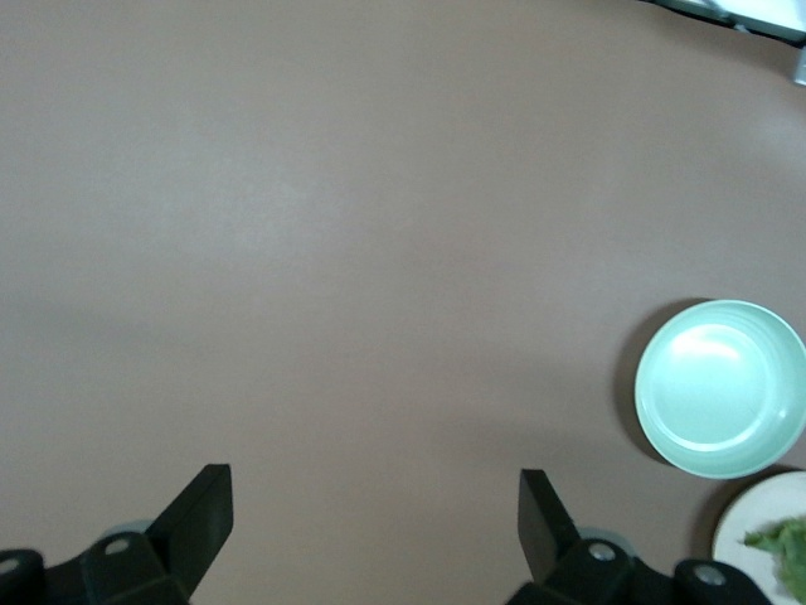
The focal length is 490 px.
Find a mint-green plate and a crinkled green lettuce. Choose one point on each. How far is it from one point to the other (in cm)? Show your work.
Mint-green plate: pixel (720, 378), depth ≈ 54.9 cm
Crinkled green lettuce: pixel (785, 541), depth ≈ 55.1 cm
Difference across the image ≈ 19.9 cm
Depth difference = 55.1 − 54.9 = 0.2 cm
Straight-line distance = √(difference across the image² + depth difference²) = √(19.9² + 0.2²) = 19.9 cm
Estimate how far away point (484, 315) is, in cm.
54.7
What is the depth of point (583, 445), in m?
0.558
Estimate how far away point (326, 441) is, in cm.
55.3
